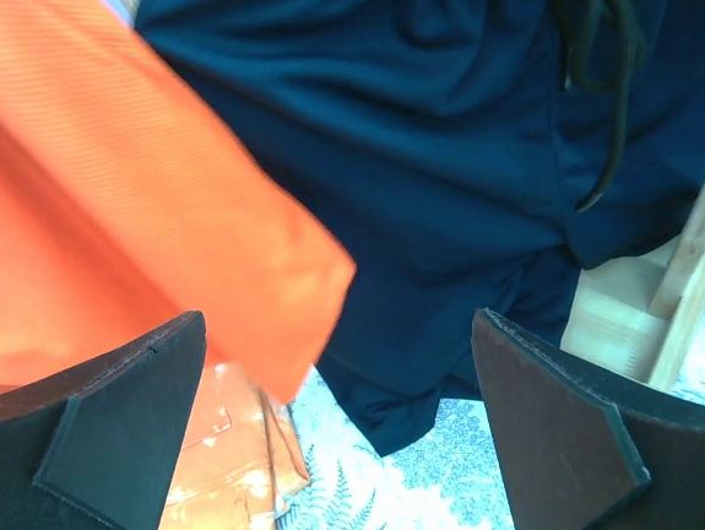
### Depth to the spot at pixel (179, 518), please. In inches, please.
16.3 in

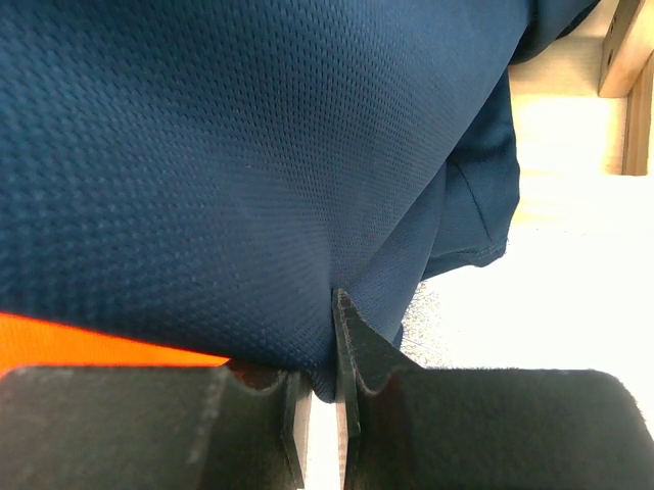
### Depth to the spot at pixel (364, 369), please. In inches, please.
3.1 in

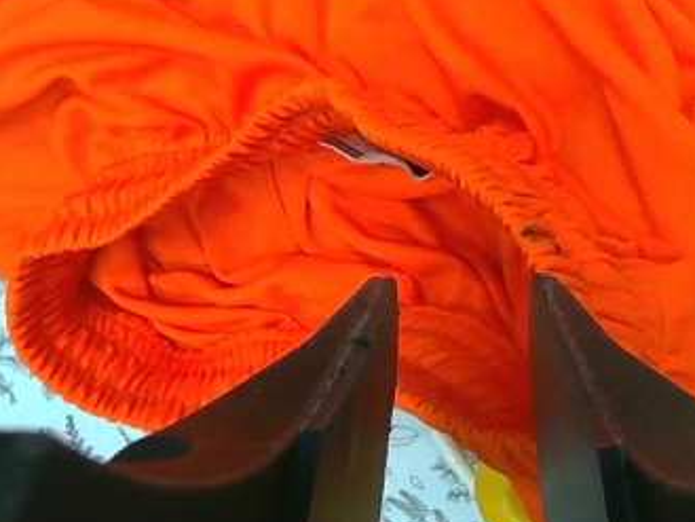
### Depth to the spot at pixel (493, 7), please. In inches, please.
10.6 in

